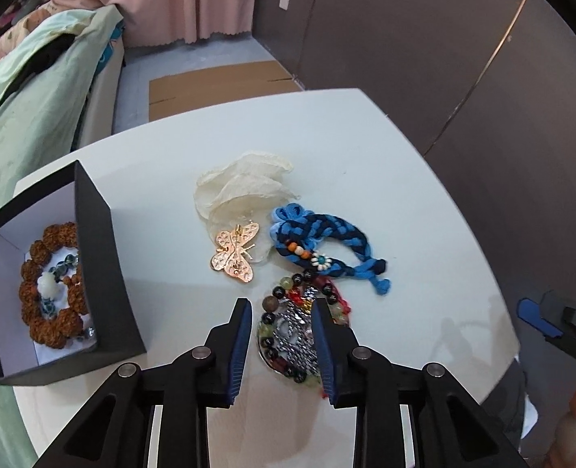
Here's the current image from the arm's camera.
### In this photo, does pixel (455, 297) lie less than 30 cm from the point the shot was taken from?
Yep

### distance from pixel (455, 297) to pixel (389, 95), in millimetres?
652 mm

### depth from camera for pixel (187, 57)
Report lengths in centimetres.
105.6 cm

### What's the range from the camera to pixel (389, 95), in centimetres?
60.6 cm

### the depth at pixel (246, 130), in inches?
8.3 in

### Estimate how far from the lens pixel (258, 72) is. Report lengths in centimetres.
103.1 cm

